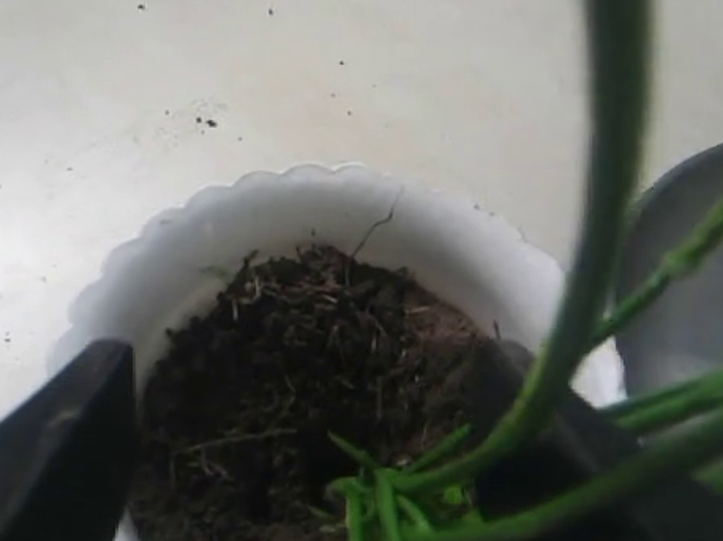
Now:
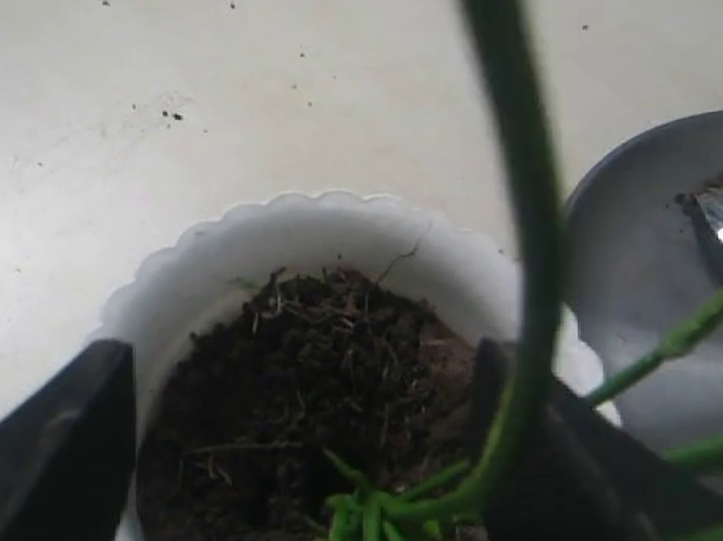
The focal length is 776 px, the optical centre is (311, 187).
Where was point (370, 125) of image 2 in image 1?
[411, 136]
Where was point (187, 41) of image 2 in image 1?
[221, 47]
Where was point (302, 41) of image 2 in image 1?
[340, 49]
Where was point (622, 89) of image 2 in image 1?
[678, 104]
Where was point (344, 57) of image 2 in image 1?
[384, 66]
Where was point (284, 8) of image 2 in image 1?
[322, 15]
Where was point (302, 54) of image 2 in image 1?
[340, 62]
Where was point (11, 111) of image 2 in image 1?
[41, 114]
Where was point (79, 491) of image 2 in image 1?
on the gripper
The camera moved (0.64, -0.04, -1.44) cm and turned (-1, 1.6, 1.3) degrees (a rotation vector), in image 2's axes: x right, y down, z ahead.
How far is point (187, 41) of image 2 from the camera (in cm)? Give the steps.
Same point in image 1: (221, 47)
Lens distortion: small
Corrected for the turn = (221, 47) rotated by (1, -1.6, -1.3) degrees = (195, 35)
Shift in x = 195 - 187 = 8 px, too small to triangulate
Depth ≈ 38.8 cm
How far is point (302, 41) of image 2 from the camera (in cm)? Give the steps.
Same point in image 1: (340, 49)
Lens distortion: small
Corrected for the turn = (340, 49) rotated by (1, -1.6, -1.3) degrees = (315, 35)
Shift in x = 315 - 302 = 13 px
Pixels from centre = 315 - 311 = 4 px
Depth = (focal length * move right - pixels from centre * move ahead) / shift = (776 * 0.64 - 4 * (-1.44)) / 13 = (496.64 - (-5.76)) / 13 = 502.4 / 13 = 38.6 cm
